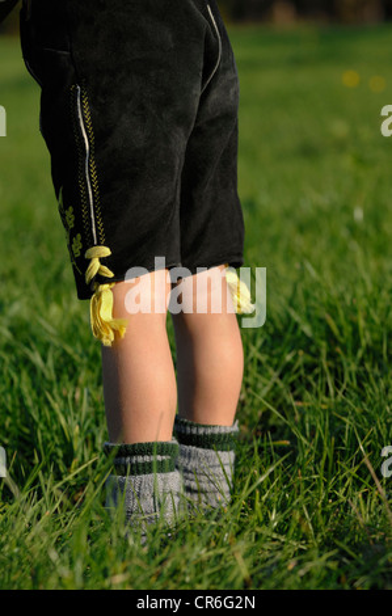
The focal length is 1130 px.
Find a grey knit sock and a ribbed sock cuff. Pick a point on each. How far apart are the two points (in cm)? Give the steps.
Grey knit sock: pixel (206, 460), depth ≈ 131.4 cm
Ribbed sock cuff: pixel (143, 458), depth ≈ 122.2 cm
Gap across the image ≈ 7.1 cm
Depth gap = 131.4 − 122.2 = 9.2 cm
Total distance = √(gap across the image² + depth gap²) = √(7.1² + 9.2²) = 11.6 cm
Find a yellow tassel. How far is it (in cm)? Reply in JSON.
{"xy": [102, 299], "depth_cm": 120.6}
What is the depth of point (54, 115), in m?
1.193
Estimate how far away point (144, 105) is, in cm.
119.0
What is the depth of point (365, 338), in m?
1.549
